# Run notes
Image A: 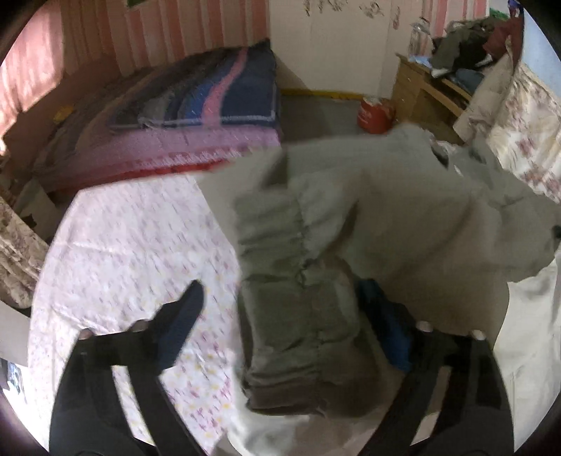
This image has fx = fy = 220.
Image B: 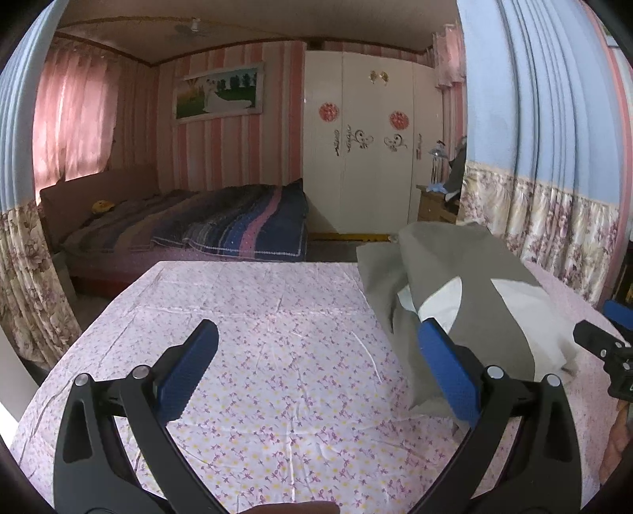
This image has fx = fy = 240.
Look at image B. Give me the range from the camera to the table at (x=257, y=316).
34.3 cm
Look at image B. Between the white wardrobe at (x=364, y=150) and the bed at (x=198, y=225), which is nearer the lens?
the bed
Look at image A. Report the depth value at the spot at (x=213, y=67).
124.1 cm
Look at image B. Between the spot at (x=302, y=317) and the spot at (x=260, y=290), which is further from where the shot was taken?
the spot at (x=260, y=290)
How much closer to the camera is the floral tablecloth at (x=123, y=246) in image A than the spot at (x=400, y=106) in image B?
203.1 cm
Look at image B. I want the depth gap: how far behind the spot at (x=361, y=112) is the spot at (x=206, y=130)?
51.2 cm
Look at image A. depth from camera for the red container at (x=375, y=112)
145.6 cm
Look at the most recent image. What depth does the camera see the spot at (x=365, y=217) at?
266.7 cm
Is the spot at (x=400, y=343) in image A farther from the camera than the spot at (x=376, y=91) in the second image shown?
no
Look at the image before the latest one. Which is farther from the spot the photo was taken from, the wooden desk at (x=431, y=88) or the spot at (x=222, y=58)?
the spot at (x=222, y=58)
